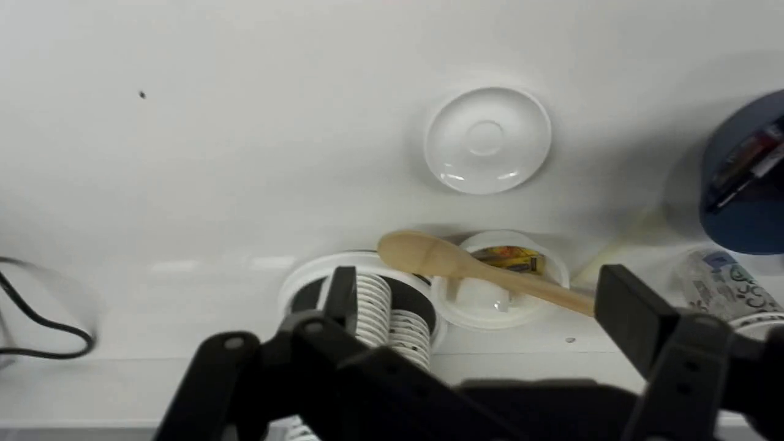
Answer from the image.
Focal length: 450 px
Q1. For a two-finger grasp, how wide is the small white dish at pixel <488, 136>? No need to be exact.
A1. 12cm wide.

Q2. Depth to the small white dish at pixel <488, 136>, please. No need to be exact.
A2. Roughly 44cm from the viewpoint.

